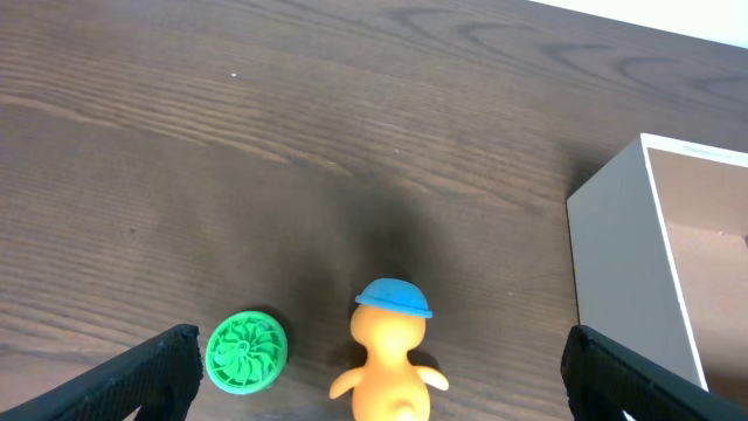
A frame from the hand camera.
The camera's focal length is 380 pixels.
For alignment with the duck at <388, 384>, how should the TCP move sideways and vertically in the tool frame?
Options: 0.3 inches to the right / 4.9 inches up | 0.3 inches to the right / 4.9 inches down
0.3 inches to the right / 4.9 inches down
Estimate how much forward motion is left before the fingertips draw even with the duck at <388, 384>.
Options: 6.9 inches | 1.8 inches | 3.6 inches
3.6 inches
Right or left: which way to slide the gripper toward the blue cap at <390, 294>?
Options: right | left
right
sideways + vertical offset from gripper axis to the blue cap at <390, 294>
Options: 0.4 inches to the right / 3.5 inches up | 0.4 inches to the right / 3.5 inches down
0.4 inches to the right / 3.5 inches down
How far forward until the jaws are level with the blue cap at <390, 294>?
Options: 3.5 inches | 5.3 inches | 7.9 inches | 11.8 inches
5.3 inches
